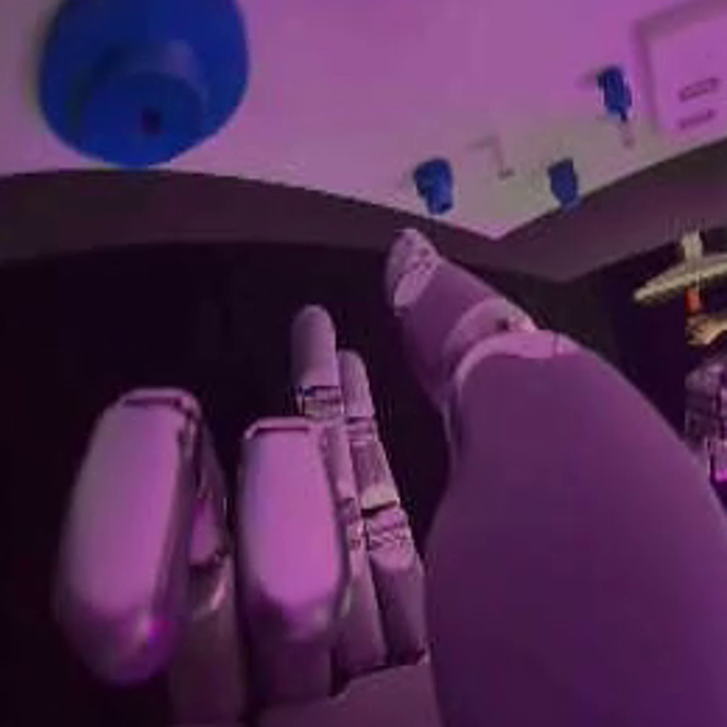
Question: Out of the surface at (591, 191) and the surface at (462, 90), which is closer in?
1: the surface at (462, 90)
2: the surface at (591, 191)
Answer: 1: the surface at (462, 90)

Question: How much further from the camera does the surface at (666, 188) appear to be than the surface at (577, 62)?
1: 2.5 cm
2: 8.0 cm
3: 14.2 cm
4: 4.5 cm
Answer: 3: 14.2 cm

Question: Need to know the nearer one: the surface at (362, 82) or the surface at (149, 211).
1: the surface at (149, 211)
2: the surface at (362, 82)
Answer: 2: the surface at (362, 82)

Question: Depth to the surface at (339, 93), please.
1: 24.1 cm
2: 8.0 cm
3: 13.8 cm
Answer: 3: 13.8 cm

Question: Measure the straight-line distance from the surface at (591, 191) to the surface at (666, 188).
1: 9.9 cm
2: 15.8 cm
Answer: 1: 9.9 cm

